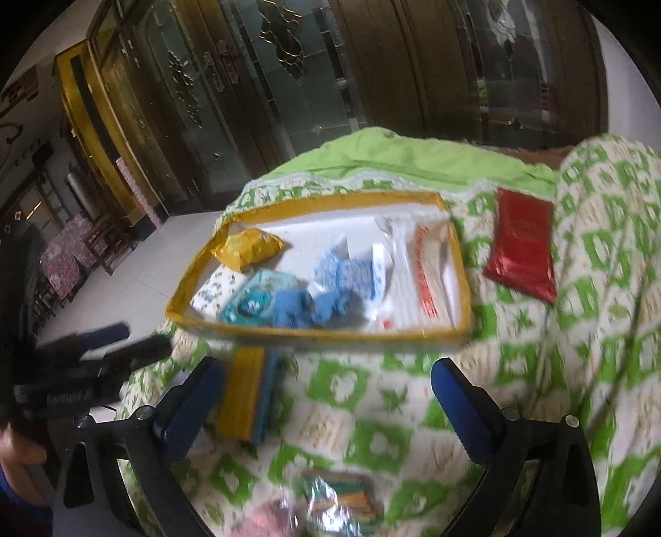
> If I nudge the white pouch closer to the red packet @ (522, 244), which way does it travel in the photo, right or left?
right
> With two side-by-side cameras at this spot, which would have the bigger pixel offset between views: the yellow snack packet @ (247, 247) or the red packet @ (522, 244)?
the red packet
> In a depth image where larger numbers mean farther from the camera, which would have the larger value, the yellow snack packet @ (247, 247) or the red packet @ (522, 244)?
the yellow snack packet
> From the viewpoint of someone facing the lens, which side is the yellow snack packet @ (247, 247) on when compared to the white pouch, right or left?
right
